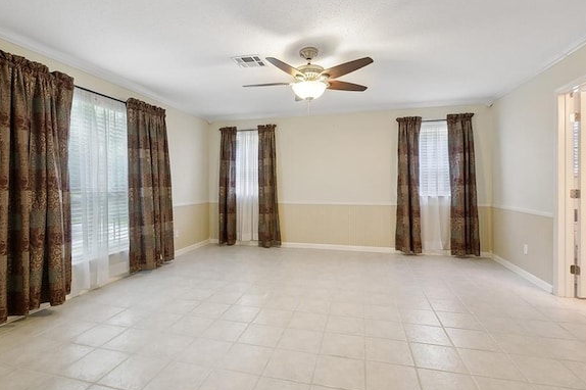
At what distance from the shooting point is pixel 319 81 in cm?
277

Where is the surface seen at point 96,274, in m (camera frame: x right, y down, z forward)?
(-2.33, 0.93, 3.40)

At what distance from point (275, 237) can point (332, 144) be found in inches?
81.7

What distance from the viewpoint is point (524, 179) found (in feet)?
12.4

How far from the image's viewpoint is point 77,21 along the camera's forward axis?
232 cm

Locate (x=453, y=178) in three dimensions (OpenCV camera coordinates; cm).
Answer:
(263, -28, 469)

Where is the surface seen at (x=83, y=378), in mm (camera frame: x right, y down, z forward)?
(-1348, 1174, 1860)

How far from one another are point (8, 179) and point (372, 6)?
10.9 feet

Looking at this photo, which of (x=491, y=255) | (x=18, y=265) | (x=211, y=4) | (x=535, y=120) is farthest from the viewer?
(x=491, y=255)

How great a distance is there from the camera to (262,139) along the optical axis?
5.46 m

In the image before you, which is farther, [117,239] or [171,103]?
[171,103]

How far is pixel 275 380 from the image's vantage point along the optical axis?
1.83 meters

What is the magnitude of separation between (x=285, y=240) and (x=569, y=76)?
179 inches

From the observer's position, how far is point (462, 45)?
2.77 metres

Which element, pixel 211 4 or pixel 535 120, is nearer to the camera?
pixel 211 4

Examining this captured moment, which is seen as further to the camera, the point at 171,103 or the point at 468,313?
the point at 171,103

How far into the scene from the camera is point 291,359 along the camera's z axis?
2.03m

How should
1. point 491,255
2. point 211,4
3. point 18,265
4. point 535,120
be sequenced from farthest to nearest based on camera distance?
point 491,255
point 535,120
point 18,265
point 211,4

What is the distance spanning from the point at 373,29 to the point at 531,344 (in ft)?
9.24

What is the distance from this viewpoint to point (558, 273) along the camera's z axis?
315 cm

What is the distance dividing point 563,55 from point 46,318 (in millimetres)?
5734

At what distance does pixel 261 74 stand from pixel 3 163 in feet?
8.60

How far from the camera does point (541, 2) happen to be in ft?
6.91
